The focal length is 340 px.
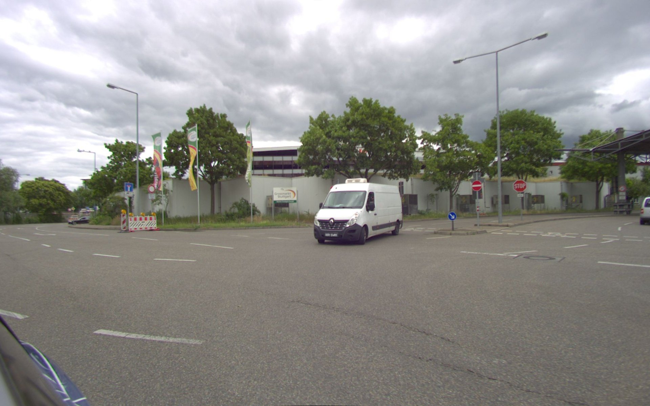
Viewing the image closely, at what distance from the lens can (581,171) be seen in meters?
47.2

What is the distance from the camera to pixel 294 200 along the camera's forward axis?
29.5 m

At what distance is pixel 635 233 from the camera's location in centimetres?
1541

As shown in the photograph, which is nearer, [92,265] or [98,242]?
[92,265]

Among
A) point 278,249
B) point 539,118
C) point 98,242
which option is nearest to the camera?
point 278,249

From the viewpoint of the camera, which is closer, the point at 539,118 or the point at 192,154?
the point at 192,154

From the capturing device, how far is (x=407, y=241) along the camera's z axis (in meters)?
13.2

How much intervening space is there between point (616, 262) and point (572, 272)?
216 cm

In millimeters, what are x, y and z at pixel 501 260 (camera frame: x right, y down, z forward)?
(4431, 1380, 8232)

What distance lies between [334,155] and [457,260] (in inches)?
745

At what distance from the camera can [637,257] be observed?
26.9 ft

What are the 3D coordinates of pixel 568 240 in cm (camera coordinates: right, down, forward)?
(910, 138, 1236)

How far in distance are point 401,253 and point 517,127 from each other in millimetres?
40850

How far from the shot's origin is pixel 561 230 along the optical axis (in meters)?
17.3

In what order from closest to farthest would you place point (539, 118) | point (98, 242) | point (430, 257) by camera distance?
1. point (430, 257)
2. point (98, 242)
3. point (539, 118)

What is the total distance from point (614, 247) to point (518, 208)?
3935cm

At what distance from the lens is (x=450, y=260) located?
27.6 feet

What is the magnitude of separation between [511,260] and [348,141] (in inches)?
860

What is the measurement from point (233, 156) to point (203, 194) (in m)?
7.74

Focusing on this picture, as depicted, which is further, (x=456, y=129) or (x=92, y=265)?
(x=456, y=129)

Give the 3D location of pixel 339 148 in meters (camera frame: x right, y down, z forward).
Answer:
(1.55, -4.14, 27.07)

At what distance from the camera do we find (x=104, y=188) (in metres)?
39.5

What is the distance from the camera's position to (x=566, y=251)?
370 inches
